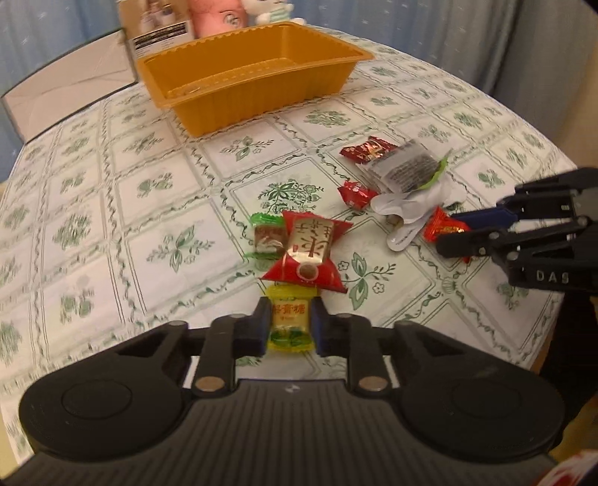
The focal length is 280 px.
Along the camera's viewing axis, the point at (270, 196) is 22.8 cm out.
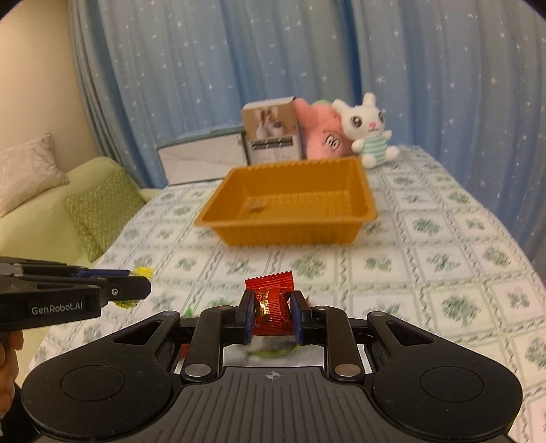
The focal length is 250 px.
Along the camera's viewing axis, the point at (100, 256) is 110.6 cm out.
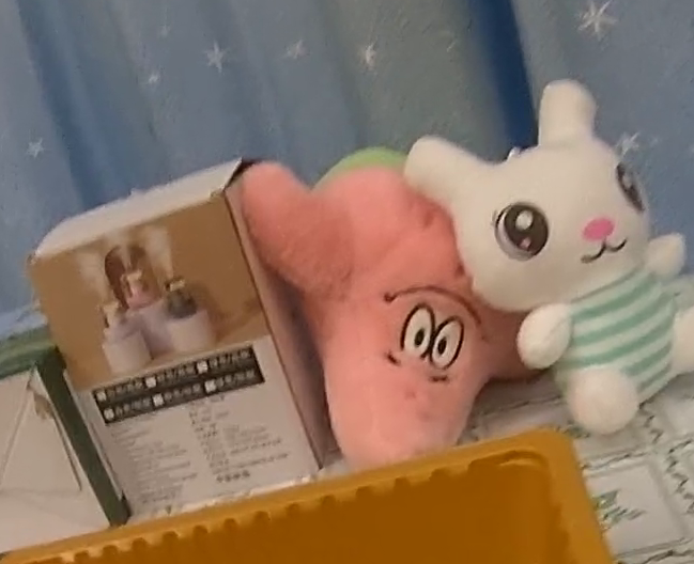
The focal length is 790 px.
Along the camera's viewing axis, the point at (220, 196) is 43.9 cm out.
